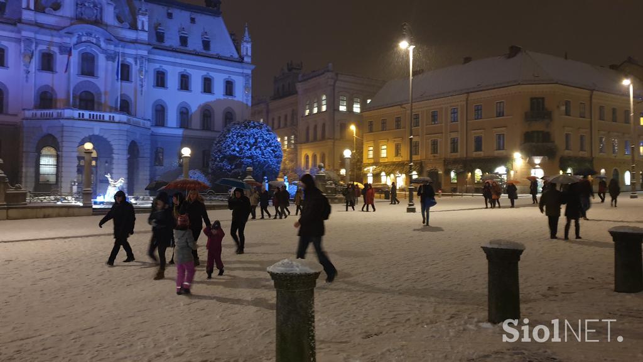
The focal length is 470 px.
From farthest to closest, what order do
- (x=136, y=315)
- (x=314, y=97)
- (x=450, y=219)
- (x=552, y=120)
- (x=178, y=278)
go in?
(x=314, y=97), (x=552, y=120), (x=450, y=219), (x=178, y=278), (x=136, y=315)

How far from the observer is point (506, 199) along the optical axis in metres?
39.6

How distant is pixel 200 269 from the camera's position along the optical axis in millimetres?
9867

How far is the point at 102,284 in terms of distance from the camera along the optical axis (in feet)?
27.8

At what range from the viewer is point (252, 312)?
21.3ft

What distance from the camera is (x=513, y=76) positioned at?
49062 millimetres

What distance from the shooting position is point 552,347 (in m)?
4.96

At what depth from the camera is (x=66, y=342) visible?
539cm

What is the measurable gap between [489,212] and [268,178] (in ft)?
77.3

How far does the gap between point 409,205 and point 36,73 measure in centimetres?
3533

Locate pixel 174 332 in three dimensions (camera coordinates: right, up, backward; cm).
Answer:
(-177, -182, -567)

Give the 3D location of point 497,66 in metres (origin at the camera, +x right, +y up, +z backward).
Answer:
(19.56, 12.66, -52.28)

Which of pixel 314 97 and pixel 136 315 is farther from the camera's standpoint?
pixel 314 97

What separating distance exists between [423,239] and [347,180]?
2283 centimetres

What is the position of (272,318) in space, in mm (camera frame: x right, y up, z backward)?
(-640, -1812, -6188)

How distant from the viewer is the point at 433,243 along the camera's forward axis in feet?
43.3

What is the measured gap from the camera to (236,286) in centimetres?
814

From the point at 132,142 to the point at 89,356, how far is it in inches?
1699

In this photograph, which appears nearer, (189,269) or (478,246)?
(189,269)

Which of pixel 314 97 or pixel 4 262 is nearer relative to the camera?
pixel 4 262

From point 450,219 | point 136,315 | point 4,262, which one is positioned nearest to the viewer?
point 136,315

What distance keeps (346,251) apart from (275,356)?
7372 mm

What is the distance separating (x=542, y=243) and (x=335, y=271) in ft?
24.0
